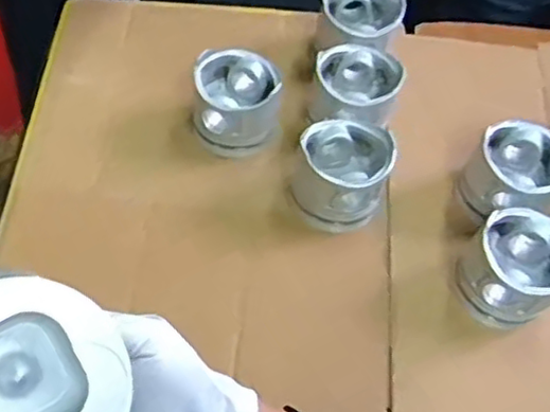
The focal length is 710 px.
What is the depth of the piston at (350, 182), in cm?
80.0
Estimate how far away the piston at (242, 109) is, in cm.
85.1
